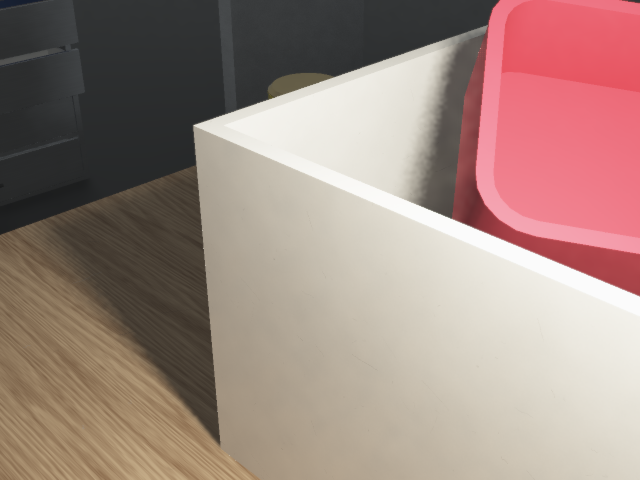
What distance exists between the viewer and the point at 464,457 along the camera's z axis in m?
0.400

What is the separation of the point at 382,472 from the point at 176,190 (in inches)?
20.00

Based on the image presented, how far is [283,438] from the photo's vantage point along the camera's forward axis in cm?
50.9

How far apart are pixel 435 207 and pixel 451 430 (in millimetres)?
254

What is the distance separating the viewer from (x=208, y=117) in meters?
3.360

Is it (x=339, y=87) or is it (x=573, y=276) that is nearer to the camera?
(x=573, y=276)

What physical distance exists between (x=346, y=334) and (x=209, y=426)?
0.195 metres

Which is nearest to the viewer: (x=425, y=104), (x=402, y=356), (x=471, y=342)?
(x=471, y=342)

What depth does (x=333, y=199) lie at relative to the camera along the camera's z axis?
1.320 ft

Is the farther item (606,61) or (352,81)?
(352,81)

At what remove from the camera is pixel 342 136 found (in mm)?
532

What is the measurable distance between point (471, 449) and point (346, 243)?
10.7 cm

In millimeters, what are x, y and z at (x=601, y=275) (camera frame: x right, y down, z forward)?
(128, 16, 407)

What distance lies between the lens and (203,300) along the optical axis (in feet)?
2.366

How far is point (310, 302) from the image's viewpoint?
0.443 metres

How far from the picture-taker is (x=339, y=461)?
1.560 feet

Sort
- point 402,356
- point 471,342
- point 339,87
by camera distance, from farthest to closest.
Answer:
1. point 339,87
2. point 402,356
3. point 471,342

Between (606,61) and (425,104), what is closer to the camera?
(606,61)

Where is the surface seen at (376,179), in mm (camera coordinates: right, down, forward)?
(36, -38, 570)

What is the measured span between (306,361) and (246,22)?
1955 mm

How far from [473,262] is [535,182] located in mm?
131

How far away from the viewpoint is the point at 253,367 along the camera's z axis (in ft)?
1.658

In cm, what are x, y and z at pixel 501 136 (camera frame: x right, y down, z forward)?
(9.7, -5.5, 48.1)
